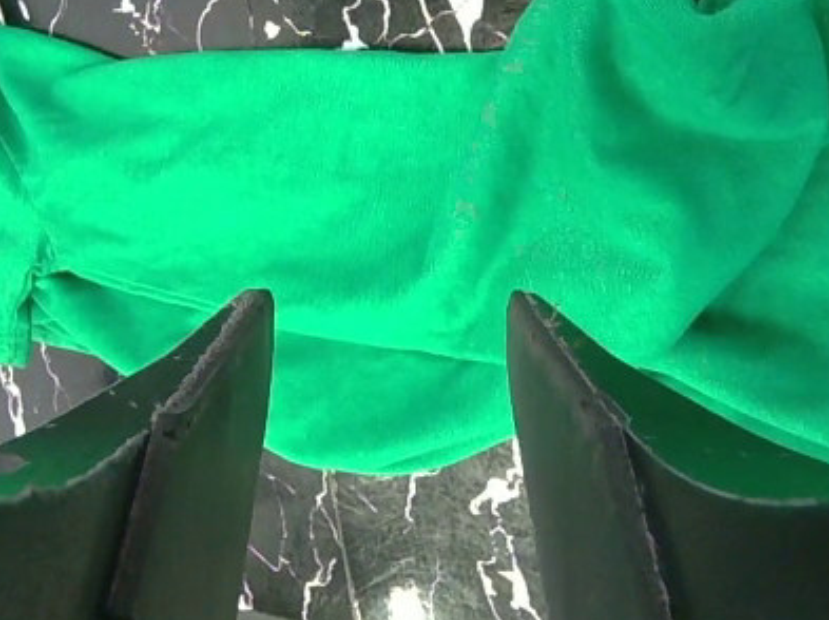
**Question:** left or right for the green cloth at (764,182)
1: left
2: right
**Answer:** 2

**Question:** What is the remaining forward travel for the fingers to reach the green cloth?
1: 1.0 inches
2: 2.1 inches
3: 4.3 inches
**Answer:** 2

